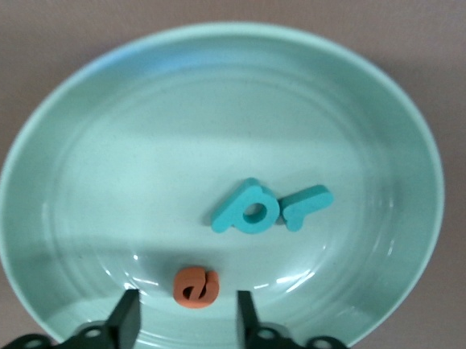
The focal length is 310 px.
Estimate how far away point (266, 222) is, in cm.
15.1
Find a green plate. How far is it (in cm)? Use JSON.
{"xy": [56, 161], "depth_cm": 13.0}
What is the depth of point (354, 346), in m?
0.219
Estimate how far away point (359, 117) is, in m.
0.129
